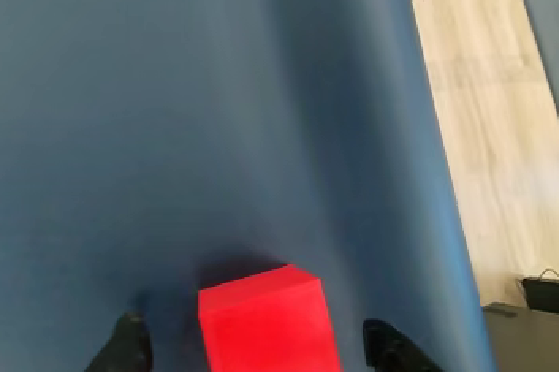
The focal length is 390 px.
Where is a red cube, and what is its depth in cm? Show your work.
Location: (265, 322)
Opposite edges: (212, 367), (333, 337)
Size in pixels = sqrt((333 - 212)**2 + (367 - 337)**2) = 125 px
Actual size ~ 3.6 cm
Depth = focal length * actual size / size in pixels = 390 * 3.6 / 125 = 11.2 cm
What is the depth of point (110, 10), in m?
0.135
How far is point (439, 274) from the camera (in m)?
0.162
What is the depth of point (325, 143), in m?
0.154
